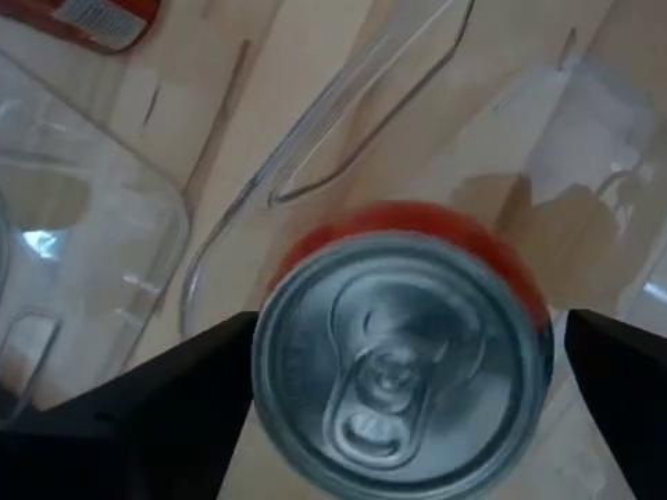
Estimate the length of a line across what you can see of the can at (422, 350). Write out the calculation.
Actual span ~ 6.1 cm
Edges: (253, 350), (552, 350)
Span in the image = 552 - 253 = 299 px
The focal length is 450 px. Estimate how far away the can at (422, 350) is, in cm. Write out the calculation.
Distance = focal length * actual span / span in the image = 450 * 6.1 / 299 = 9.2 cm
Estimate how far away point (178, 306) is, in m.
0.250
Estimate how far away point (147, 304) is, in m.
0.254
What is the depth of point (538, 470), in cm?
21.1
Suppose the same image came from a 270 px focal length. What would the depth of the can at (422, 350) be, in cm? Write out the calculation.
Distance = focal length * actual span / span in the image = 270 * 6.1 / 299 = 5.5 cm
